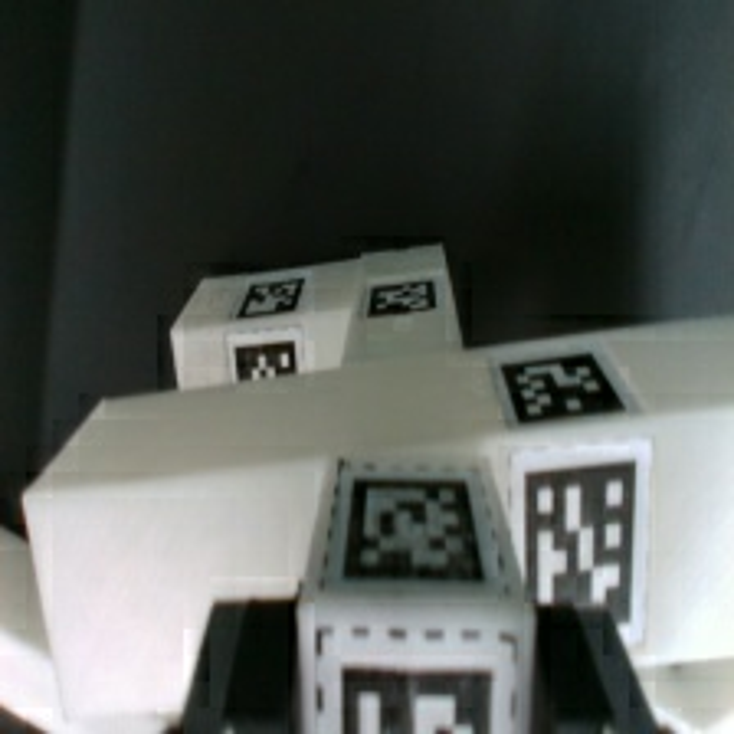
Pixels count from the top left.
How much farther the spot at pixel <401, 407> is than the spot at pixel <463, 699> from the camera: 43 millimetres.
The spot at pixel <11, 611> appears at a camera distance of 211 millimetres.
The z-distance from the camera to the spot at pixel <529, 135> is 182 millimetres.
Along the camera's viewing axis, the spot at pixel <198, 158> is 190 millimetres out.
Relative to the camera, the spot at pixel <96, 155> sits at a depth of 191 millimetres.
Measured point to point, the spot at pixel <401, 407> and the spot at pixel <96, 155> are 144 millimetres apart.
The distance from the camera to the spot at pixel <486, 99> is 180 millimetres.
